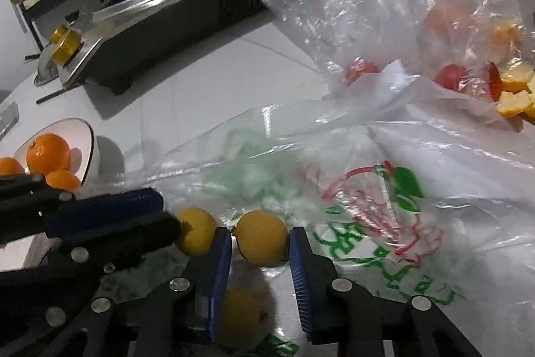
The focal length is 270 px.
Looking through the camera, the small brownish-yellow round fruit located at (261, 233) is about 4.5 inches away.
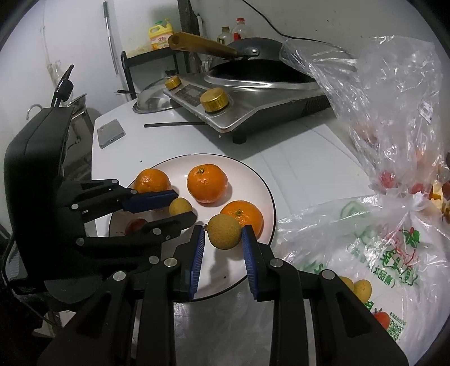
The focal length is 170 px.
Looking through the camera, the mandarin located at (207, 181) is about 6.9 inches away.
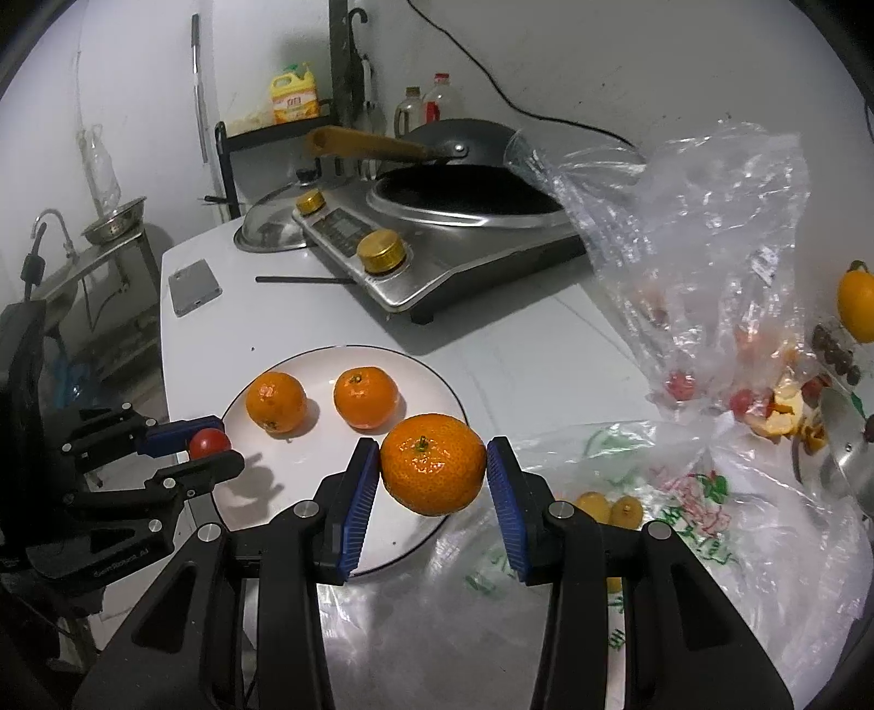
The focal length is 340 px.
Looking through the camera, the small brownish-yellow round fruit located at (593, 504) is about 6.8 inches away.
